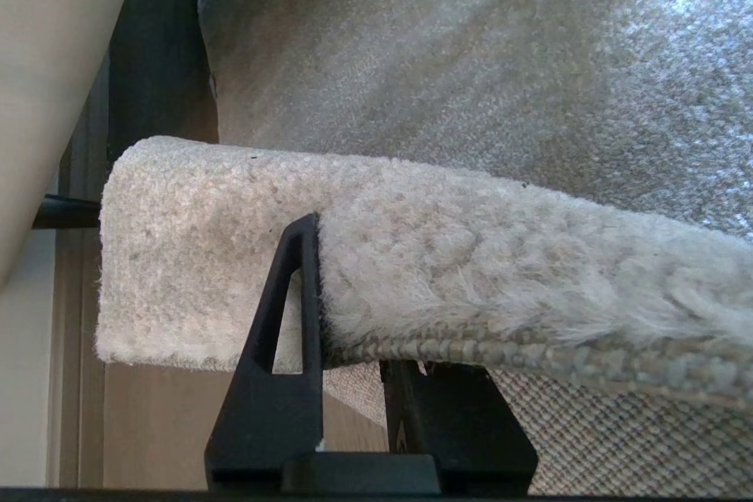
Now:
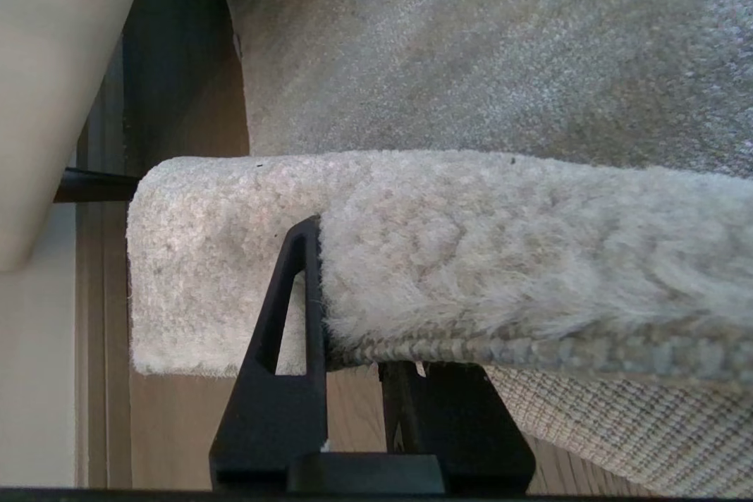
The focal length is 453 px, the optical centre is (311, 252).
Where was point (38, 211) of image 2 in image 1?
[16, 236]
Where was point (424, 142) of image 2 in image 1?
hidden
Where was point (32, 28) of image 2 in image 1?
[8, 84]
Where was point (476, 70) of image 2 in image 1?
[420, 134]
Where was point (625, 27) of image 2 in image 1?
[541, 109]
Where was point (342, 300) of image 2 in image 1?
moved
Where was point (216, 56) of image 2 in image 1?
[195, 92]
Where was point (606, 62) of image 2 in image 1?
[526, 139]
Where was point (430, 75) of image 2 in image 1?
[381, 134]
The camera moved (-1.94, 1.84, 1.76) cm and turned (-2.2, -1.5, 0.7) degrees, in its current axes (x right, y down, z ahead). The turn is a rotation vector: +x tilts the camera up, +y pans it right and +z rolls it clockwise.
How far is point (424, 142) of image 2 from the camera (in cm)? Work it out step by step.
Same point in image 1: hidden, so can't triangulate
Depth by eye ≈ 26.8 cm
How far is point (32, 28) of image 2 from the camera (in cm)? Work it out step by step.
Same point in image 1: (8, 84)
Lens distortion: small
With the camera's turn undone = (8, 84) rotated by (2.2, 1.5, -0.7) degrees = (18, 71)
Disparity in y = 71 - 28 = 43 px
Pixels from centre = 71 - 252 = -181 px
Depth = (focal length · move down - pixels from centre · move ahead) / disparity = (453 · 1.84 - (-181) · 1.76) / 43 = (833.52 - (-318.56)) / 43 = 1152.08 / 43 = 26.8 cm
